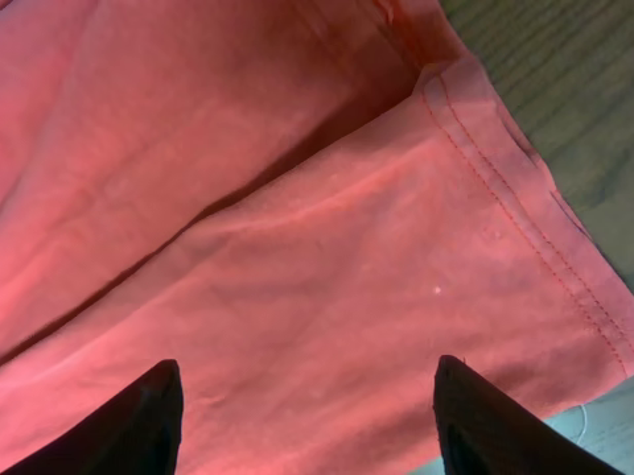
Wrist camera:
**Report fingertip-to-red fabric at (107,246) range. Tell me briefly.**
Around 14.3cm to the red fabric at (107,246).

